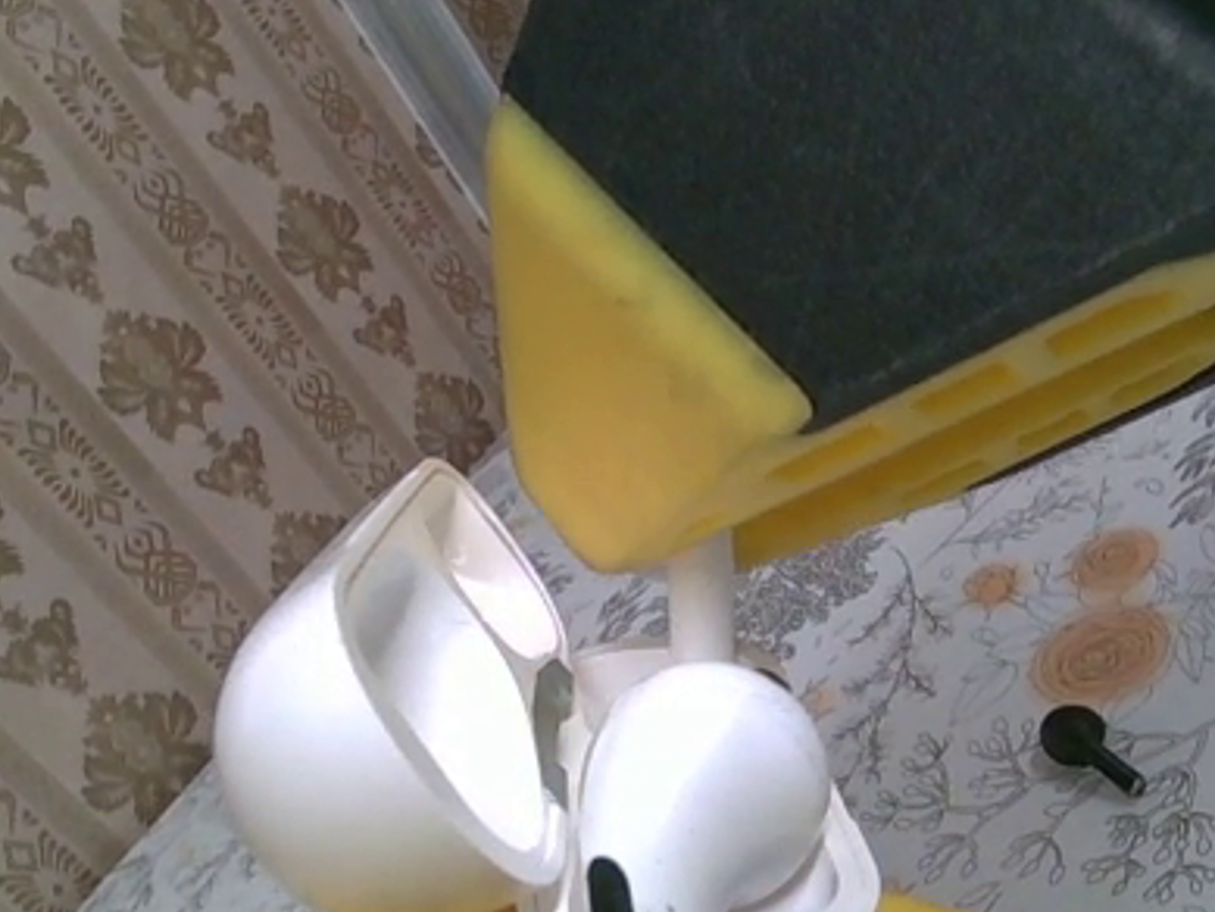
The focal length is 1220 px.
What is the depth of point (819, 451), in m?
0.09
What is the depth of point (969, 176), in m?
0.07
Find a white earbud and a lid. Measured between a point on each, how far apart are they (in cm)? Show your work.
White earbud: pixel (707, 773), depth ≈ 6.9 cm
Lid: pixel (429, 635), depth ≈ 8.0 cm
Offset in the image plane ≈ 1.9 cm
Depth offset = 8.0 - 6.9 = 1.1 cm
Distance = √(offset in the image plane² + depth offset²) = √(1.9² + 1.1²) = 2.2 cm
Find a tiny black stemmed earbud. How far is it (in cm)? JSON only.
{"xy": [1076, 729], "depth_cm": 30.4}
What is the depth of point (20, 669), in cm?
55.8
